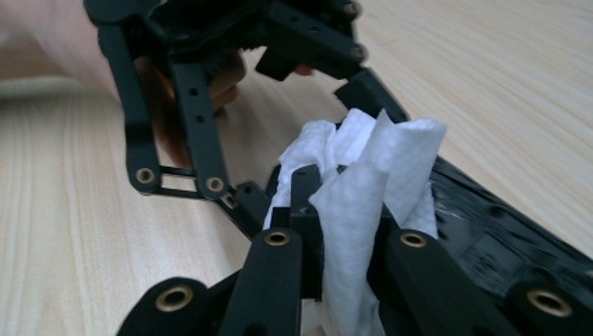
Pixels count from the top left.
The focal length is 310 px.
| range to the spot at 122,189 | 171 mm |
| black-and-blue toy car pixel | can't see any black-and-blue toy car |
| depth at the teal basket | not visible |
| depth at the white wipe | 65 mm |
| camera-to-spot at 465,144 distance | 178 mm |
